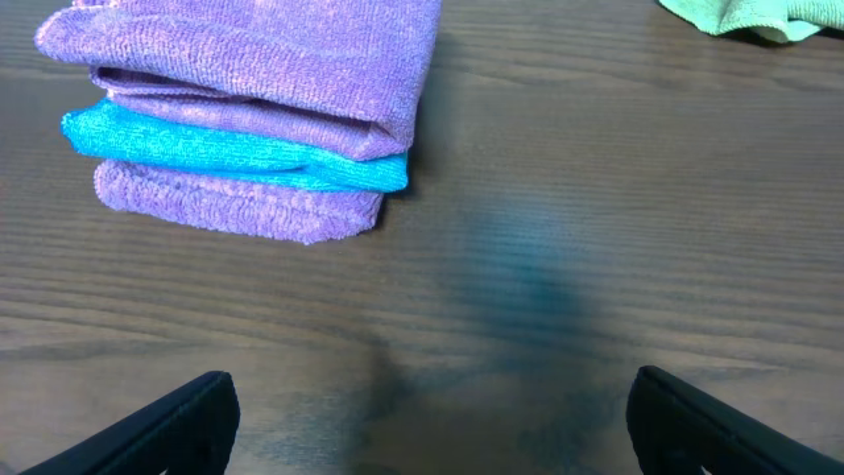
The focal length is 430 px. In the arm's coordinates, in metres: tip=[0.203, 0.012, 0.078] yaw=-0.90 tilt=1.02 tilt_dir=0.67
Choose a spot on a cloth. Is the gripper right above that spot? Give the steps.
Cloth: at (112, 132)
Spot straight below the gripper: (424, 443)
Offset right in the image ≈ -0.140 m
Offset up in the image ≈ 0.119 m
Image right, in the arm's axes = (cos(yaw), sin(yaw)) = (cos(-0.90), sin(-0.90)) = (0.622, -0.783)
Image up, in the arm's axes = (-sin(yaw), cos(yaw)) = (0.783, 0.622)
Move = offset right * image right + offset up * image up = -0.140 * (0.622, -0.783) + 0.119 * (0.783, 0.622) = (0.006, 0.184) m
Target = tip + move = (0.203, 0.012) + (0.006, 0.184) = (0.209, 0.196) m
Distance to move = sqrt(0.006^2 + 0.184^2) = 0.184 m
Lined up (within 0.02 m)? 0.184 >= 0.02, so no
